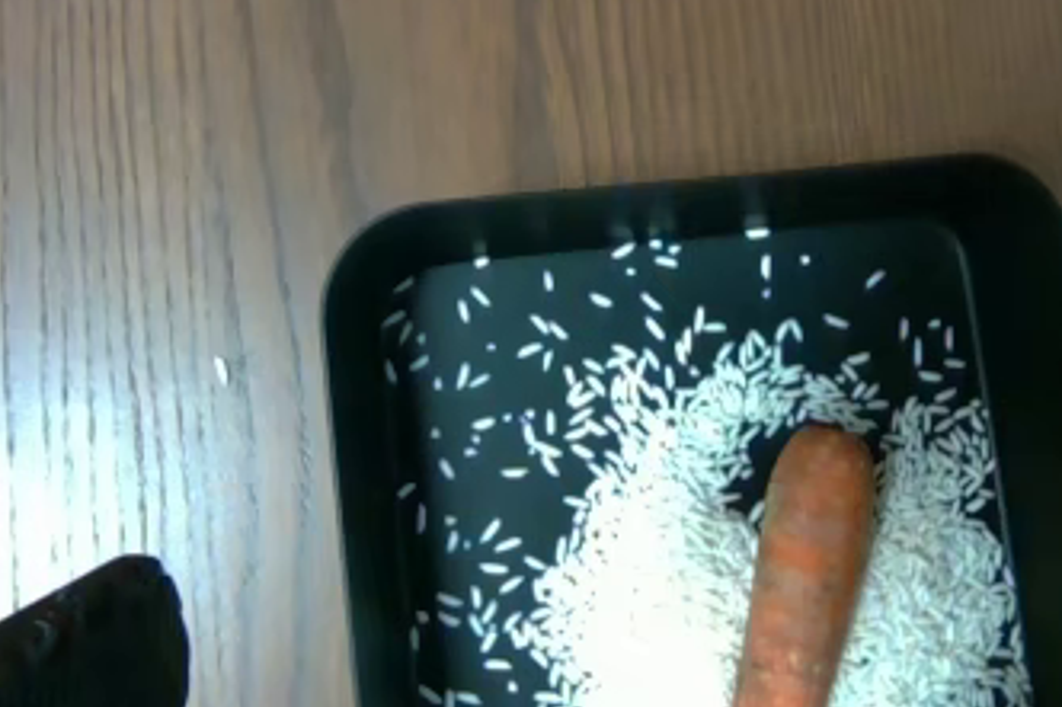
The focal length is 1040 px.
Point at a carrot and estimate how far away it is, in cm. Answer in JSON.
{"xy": [823, 478], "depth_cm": 26.5}
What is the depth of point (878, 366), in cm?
29.5
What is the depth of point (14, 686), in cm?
7.5
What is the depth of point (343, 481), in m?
0.244
